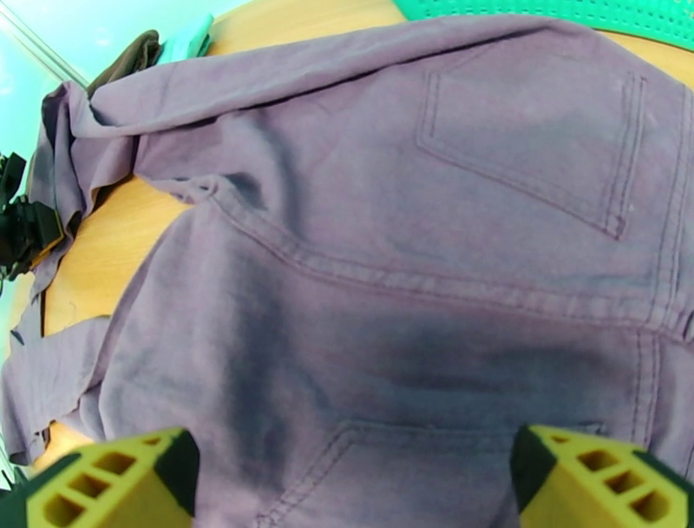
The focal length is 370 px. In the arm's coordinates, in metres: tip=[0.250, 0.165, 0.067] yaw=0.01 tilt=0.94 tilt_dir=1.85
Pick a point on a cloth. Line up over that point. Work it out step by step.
Cloth: at (429, 254)
Spot straight below the gripper: (405, 444)
Error right in the picture ~ 0.015 m
Error up in the picture ~ 0.079 m
Picture right, in the arm's axes = (cos(yaw), sin(yaw)) = (cos(0.01), sin(0.01)) = (1.000, 0.010)
Picture up, in the arm's axes = (-sin(yaw), cos(yaw)) = (-0.010, 1.000)
Move = error right * picture right + error up * picture up = 0.015 * (1.000, 0.010) + 0.079 * (-0.010, 1.000) = (0.014, 0.079) m
New position = tip + move = (0.250, 0.165) + (0.014, 0.079) = (0.264, 0.244) m
Length of the move = sqrt(0.014**2 + 0.079**2) = 0.080 m
Lined up before moving (within 0.02 m)? 0.080 >= 0.02, so no
